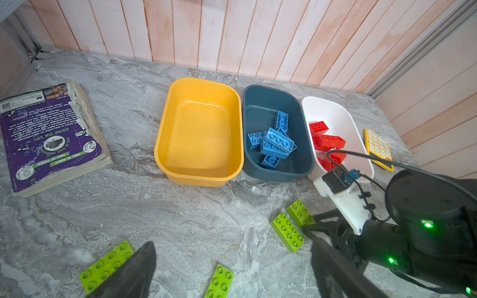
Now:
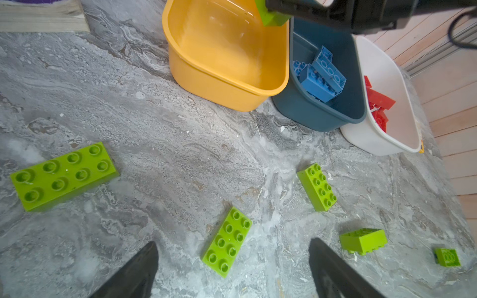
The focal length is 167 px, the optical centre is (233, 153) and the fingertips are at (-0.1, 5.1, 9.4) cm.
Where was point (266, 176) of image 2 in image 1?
[244, 232]
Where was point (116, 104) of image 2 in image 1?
[133, 207]
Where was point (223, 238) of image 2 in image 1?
[212, 291]
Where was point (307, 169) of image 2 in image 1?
[275, 219]
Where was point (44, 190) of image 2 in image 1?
[97, 281]
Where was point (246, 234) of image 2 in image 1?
[231, 284]
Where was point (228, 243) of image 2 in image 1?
[217, 294]
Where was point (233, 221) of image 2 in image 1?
[218, 276]
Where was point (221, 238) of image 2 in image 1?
[211, 291]
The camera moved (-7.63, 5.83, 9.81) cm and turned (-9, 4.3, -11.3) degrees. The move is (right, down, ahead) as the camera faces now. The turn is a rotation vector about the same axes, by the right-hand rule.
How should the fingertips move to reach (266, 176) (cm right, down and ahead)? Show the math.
Match in image 1: (244, 232)
Lens distortion: small
Without the rotation = (244, 232) rotated by (9, -4.3, 11.3) degrees = (219, 201)
Parallax in x = 219 − 266 = -47 px
Pixels from centre = 219 − 233 = -14 px
Depth = (focal length × move right − pixels from centre × move ahead) / parallax = (167 × (-7.63) − (-14) × 9.81) / (-47) = (-1274.21 − (-137.34)) / (-47) = -1136.87 / (-47) = 24.2 cm
Right of the camera ≈ 4.7 cm
Down from the camera ≈ 3.1 cm
From the fingertips = (right, down, depth) − fingertips = (4.7, 3.1, 24.2) − (-0.1, 5.1, 9.4) = (4.8, -2.0, 14.8) cm
Between the fingers? no
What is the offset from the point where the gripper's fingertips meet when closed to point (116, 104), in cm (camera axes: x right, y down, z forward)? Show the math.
Match in image 1: (133, 207)
Lens distortion: small, but non-square pixels can throw off triangulation
Depth by eye ≈ 19.4 cm
Right of the camera ≈ -13.6 cm
Down from the camera ≈ -5.3 cm
From the fingertips = (right, down, depth) − fingertips = (-13.6, -5.3, 19.4) − (-0.1, 5.1, 9.4) = (-13.5, -10.4, 10.0) cm
Between the fingers? no
